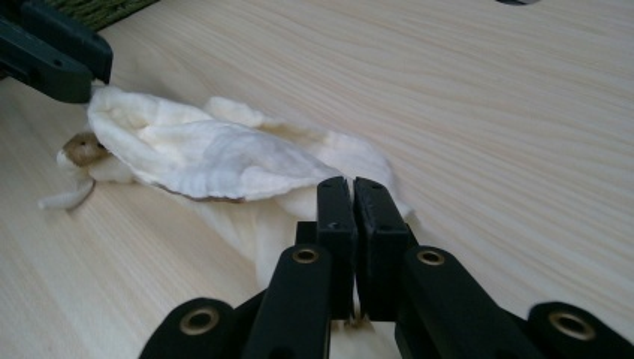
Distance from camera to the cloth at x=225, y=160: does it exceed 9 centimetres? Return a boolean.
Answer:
True
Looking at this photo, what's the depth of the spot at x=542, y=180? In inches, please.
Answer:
7.2 inches
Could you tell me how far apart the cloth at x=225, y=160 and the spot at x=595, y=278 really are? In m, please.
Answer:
0.175 metres
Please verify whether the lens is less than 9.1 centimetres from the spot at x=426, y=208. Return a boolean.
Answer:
False
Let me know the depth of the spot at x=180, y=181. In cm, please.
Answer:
13.7 centimetres
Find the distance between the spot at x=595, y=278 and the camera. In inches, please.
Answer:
5.9 inches
